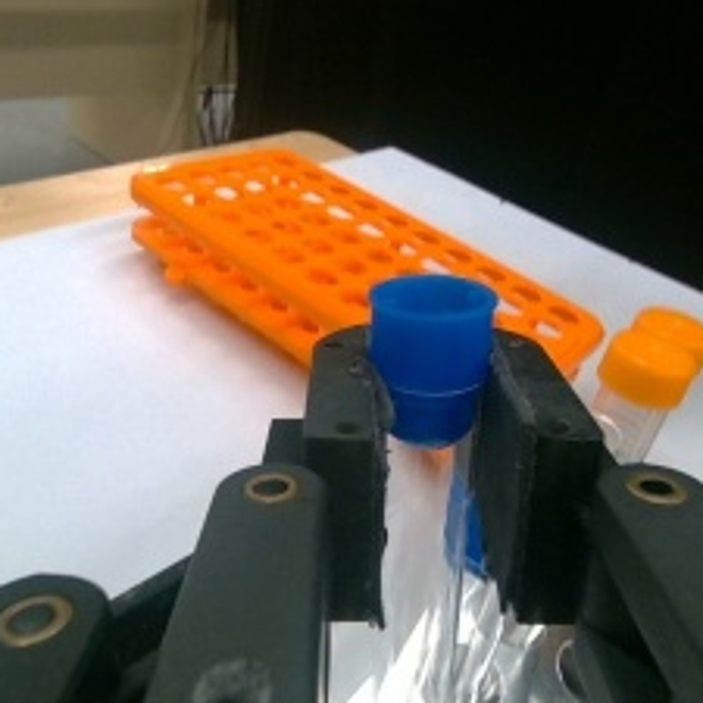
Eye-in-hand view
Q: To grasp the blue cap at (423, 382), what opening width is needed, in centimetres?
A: 1.7 cm
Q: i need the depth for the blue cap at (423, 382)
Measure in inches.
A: 3.8 in
